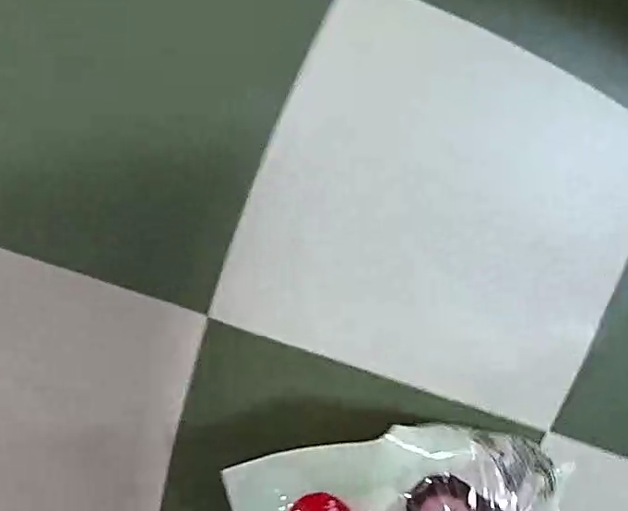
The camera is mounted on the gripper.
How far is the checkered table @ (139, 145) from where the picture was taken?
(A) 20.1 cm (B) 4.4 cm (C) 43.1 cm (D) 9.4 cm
(D)
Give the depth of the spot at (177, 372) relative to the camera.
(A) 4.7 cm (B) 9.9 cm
(B)
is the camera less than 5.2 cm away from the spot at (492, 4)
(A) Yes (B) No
(B)
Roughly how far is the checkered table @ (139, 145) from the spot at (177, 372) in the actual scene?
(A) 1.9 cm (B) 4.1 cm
(B)
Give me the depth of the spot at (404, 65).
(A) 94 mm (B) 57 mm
(A)
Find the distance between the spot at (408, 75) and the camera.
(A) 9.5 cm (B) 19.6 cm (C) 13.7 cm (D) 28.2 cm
(A)
